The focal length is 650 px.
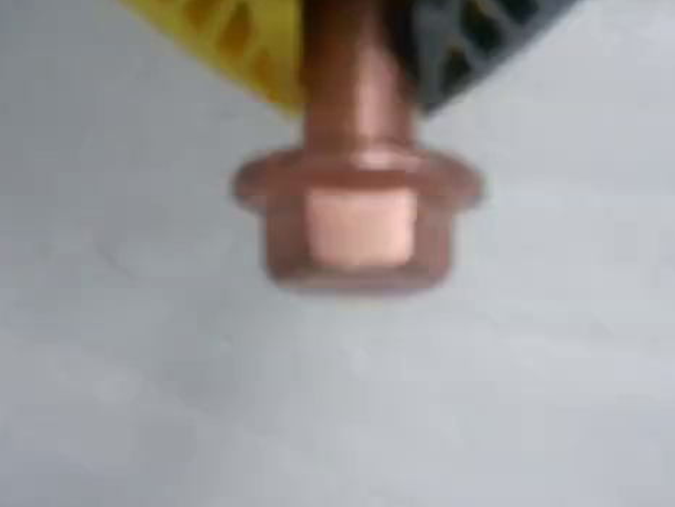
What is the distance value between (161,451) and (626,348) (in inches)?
6.12

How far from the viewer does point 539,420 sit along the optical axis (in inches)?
7.81

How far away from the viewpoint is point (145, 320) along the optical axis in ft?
0.80

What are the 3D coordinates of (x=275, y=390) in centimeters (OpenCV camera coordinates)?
(-2.1, 4.6, 22.4)

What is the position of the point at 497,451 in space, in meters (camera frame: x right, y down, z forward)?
(0.049, 0.060, 0.198)

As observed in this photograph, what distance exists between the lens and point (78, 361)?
0.24 metres

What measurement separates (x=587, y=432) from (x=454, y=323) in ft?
0.17

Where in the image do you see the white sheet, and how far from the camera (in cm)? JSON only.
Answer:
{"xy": [643, 401], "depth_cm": 19.3}

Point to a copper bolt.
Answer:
[357, 191]

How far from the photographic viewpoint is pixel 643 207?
0.713 feet

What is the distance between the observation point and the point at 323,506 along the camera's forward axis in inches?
8.06

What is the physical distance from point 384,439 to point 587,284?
0.08 metres

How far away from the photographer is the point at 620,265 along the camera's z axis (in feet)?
0.69

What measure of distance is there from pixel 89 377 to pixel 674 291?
202 millimetres

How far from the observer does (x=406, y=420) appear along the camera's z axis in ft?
0.68

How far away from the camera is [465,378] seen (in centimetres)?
20.9
